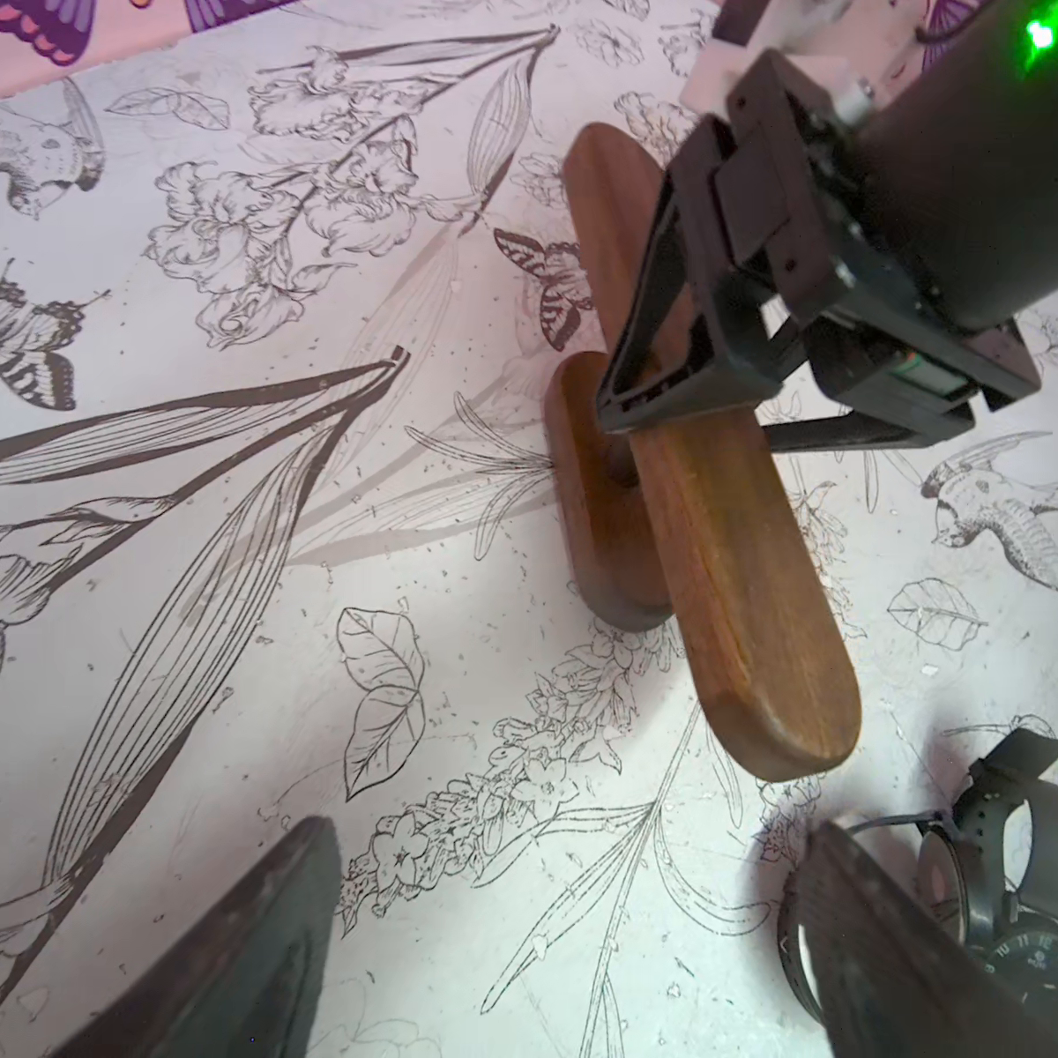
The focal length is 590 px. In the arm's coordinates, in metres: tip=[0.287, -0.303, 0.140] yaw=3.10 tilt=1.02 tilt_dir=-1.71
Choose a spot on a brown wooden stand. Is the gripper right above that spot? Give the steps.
Brown wooden stand: at (721, 556)
Where the gripper would land: (515, 879)
Gap right in the picture ≈ 0.044 m
Gap up in the picture ≈ 0.068 m
Picture right, in the arm's axes = (cos(yaw), sin(yaw)) = (cos(3.10), sin(3.10)) = (-0.999, 0.042)
Picture up, in the arm's axes = (-sin(yaw), cos(yaw)) = (-0.042, -0.999)
Move = gap right × picture right + gap up × picture up = 0.044 × (-0.999, 0.042) + 0.068 × (-0.042, -0.999) = (-0.047, -0.066) m
Target = tip + move = (0.287, -0.303) + (-0.047, -0.066) = (0.240, -0.369) m
Distance to move = √((-0.047)² + (-0.066)²) = 0.081 m
Lined up (within 0.02 m)? 0.081 ≥ 0.02, so no
